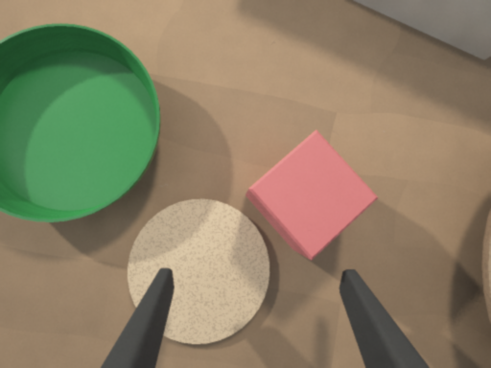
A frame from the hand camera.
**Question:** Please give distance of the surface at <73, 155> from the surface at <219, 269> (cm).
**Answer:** 12 cm

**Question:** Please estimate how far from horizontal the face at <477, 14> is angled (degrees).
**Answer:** 90 deg

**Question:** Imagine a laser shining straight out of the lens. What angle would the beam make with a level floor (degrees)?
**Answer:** 83 deg

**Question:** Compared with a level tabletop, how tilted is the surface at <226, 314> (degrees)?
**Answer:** 0 deg

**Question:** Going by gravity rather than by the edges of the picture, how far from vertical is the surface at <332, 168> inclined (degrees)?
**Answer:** 90 deg

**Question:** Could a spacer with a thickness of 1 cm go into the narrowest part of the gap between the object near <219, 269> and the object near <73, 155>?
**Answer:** yep

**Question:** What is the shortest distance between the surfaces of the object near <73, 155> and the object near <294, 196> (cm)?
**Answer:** 6 cm

